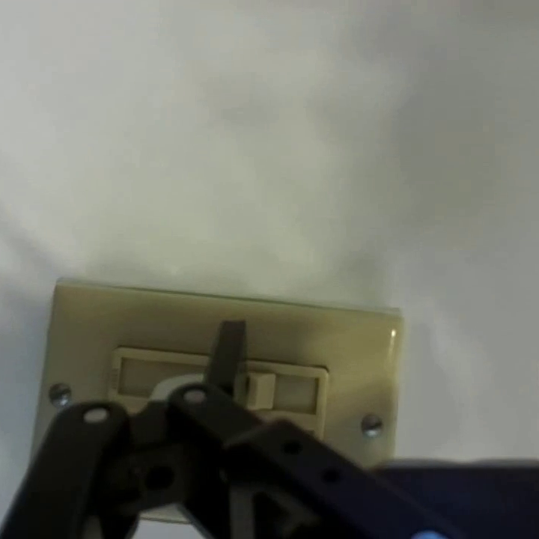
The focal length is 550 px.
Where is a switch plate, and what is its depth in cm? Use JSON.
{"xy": [358, 340], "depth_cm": 17.6}
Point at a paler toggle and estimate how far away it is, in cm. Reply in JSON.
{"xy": [261, 391], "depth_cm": 17.2}
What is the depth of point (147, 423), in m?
0.113
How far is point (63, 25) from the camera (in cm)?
21.5
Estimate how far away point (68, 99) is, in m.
0.213
